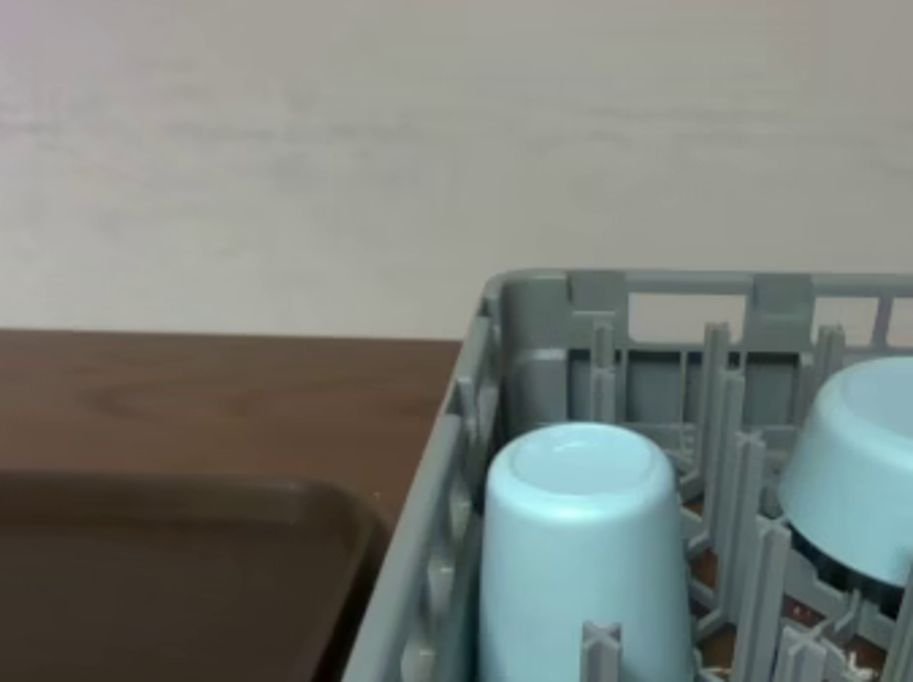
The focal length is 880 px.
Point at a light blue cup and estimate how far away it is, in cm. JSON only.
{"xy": [583, 529], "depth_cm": 24.9}
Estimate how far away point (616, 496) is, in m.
0.253
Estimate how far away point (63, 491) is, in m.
0.432
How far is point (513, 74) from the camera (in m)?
0.532
